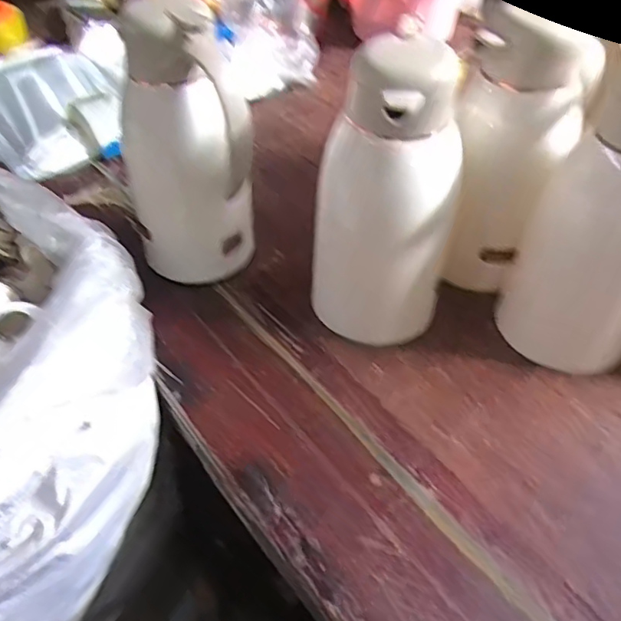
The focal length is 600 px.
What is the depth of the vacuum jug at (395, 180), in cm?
55.7
